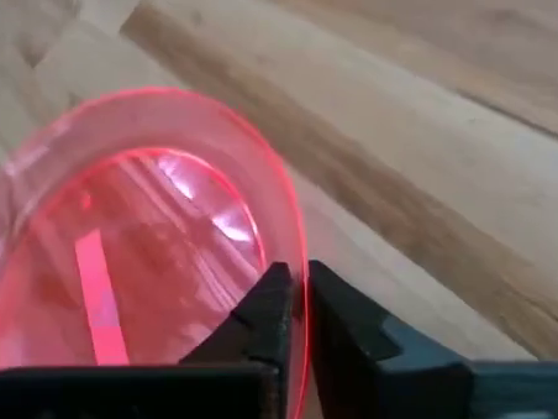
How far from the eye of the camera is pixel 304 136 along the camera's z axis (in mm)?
117

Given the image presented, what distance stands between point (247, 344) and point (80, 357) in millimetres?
90

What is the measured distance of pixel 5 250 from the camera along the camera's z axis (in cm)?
15.5

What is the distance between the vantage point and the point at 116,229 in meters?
0.137

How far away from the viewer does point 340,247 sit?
0.339 ft

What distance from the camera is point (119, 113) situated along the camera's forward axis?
150mm

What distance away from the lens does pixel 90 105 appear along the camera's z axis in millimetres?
157

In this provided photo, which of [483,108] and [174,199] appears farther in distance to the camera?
[174,199]

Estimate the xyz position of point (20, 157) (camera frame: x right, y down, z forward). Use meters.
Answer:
(-0.108, -0.022, 0.162)

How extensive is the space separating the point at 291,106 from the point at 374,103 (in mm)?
25

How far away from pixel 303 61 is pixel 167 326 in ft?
0.300

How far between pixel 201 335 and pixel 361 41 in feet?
0.320

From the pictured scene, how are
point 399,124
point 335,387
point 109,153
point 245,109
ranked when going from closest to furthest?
point 335,387 < point 399,124 < point 245,109 < point 109,153

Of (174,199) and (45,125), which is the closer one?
(174,199)

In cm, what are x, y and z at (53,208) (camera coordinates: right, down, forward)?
(-8.8, 0.0, 15.2)

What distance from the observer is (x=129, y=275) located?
12.9cm

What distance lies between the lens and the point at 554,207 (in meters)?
0.088

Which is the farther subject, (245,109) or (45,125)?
(45,125)

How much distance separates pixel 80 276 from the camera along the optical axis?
5.39 inches

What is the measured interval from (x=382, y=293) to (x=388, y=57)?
6.6 cm

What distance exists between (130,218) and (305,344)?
75mm

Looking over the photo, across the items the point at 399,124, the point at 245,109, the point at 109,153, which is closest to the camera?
the point at 399,124

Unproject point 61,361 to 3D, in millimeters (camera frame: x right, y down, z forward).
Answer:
(-72, 50, 129)
